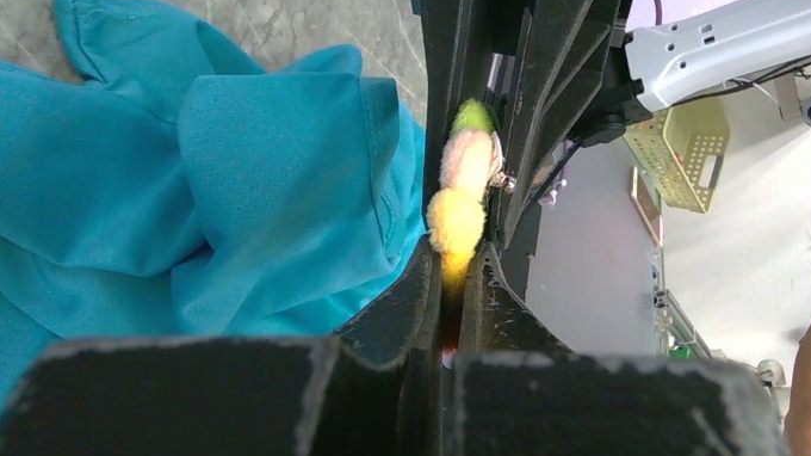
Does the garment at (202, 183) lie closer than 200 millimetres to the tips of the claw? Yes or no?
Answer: yes
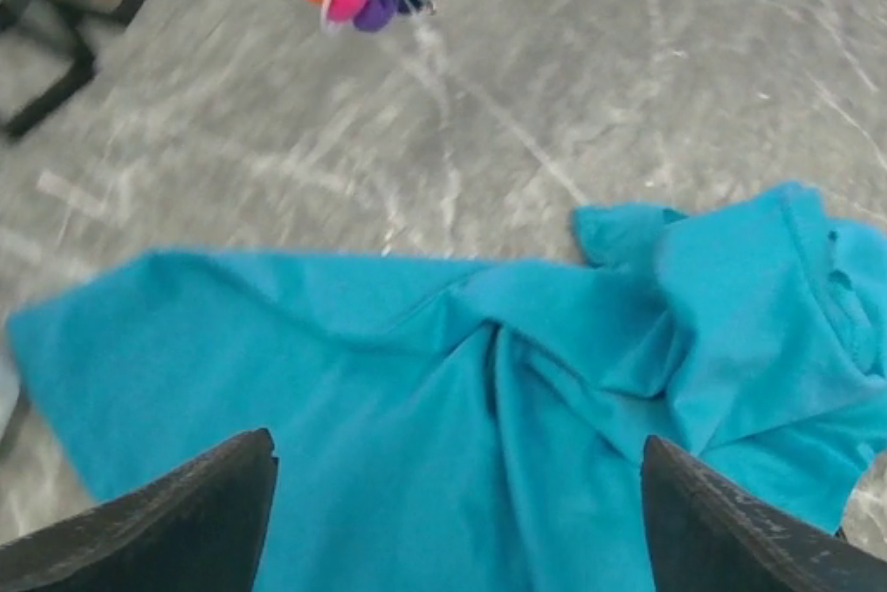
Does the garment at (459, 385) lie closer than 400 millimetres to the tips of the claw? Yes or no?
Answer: yes
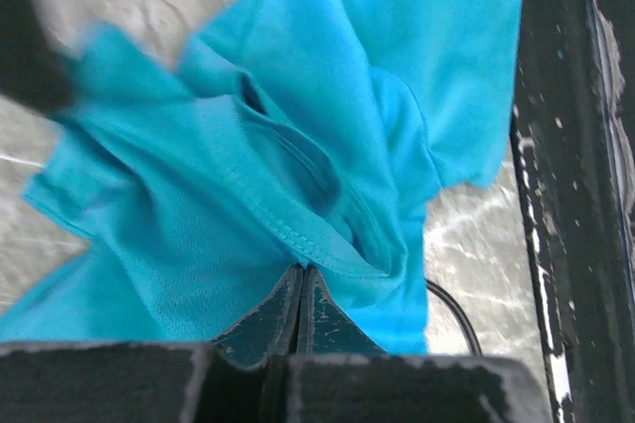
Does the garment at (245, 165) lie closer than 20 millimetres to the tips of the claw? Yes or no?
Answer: no
